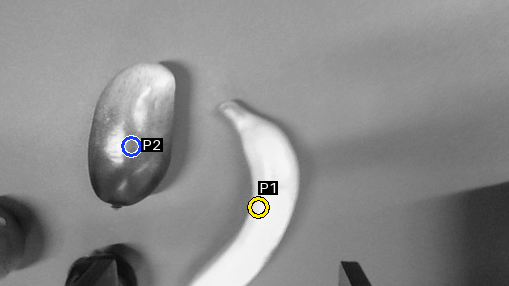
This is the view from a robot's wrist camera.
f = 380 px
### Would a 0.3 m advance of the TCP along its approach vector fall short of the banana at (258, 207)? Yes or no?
no

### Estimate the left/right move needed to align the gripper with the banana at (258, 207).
0.016 m to the right

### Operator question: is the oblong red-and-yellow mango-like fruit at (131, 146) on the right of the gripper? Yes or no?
no

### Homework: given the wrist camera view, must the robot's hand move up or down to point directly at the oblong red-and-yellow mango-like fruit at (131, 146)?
up

